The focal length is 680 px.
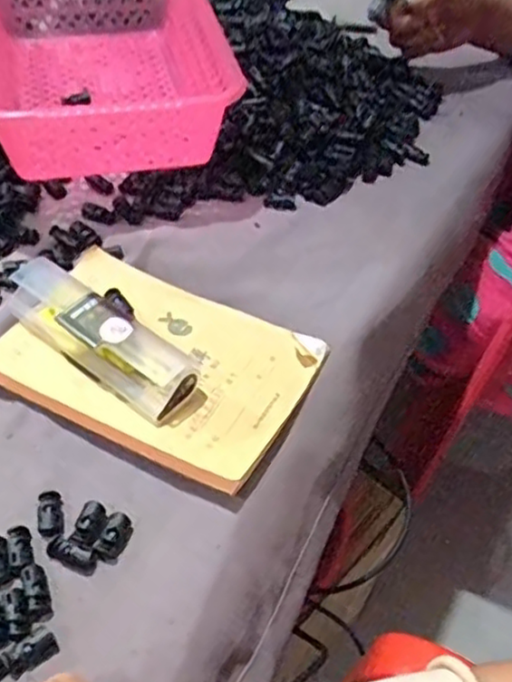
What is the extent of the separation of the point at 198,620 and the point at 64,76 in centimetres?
55.8

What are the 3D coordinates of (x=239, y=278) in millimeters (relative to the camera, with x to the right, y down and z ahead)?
(-13, -48, 542)

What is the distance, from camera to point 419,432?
86.5 centimetres

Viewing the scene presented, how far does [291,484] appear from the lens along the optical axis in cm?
44.5

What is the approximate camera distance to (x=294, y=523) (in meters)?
0.44

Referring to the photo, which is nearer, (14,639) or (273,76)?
(14,639)

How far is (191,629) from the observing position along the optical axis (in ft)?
1.18

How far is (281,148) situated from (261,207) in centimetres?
6.4

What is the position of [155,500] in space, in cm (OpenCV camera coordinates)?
(-6.3, 10.0, 41.3)

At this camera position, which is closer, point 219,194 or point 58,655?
point 58,655

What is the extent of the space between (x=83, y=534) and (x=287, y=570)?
0.13m

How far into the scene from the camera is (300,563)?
44.2 cm

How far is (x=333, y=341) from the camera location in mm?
496

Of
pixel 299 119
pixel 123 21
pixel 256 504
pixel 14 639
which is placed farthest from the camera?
pixel 123 21

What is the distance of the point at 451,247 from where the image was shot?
0.69 m

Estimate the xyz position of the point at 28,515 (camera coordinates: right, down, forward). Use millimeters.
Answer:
(-137, 105, 395)

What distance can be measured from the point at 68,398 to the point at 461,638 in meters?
0.82

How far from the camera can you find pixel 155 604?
36.8 centimetres

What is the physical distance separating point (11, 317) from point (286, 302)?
0.20m

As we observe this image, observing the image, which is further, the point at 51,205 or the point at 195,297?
the point at 51,205

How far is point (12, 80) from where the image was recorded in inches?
26.75

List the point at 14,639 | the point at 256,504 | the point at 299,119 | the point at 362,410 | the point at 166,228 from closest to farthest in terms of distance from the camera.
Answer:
the point at 14,639 < the point at 256,504 < the point at 362,410 < the point at 166,228 < the point at 299,119

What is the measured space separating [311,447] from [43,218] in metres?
0.30
